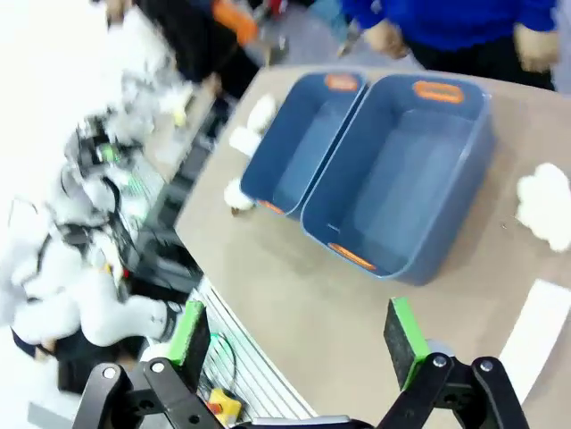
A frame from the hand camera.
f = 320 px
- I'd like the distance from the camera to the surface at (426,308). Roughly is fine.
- 0.39 m from the camera.
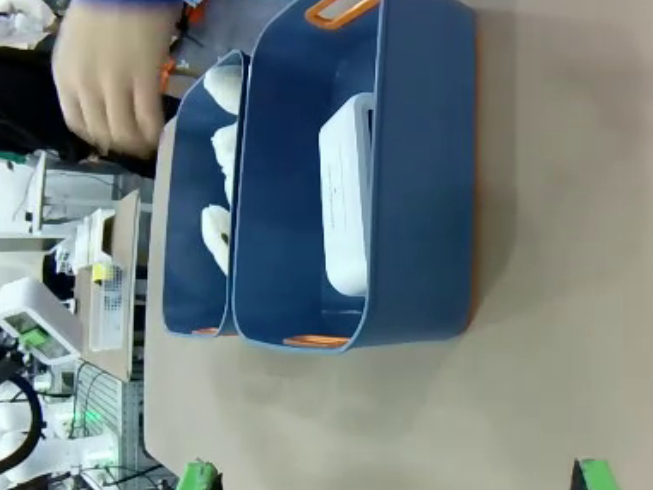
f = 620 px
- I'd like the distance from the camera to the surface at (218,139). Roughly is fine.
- 0.61 m from the camera.
